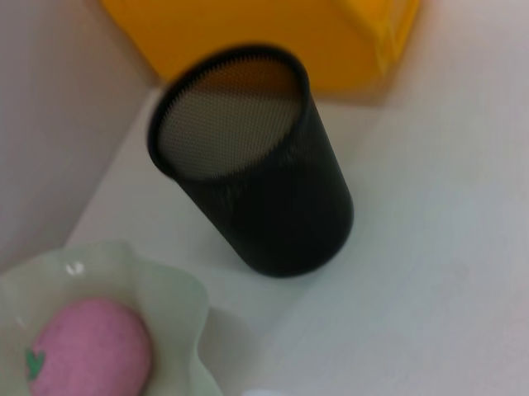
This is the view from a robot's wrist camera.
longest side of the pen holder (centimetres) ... 12.7
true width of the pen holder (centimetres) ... 7.4
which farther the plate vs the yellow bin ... yellow bin
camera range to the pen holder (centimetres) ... 21.7
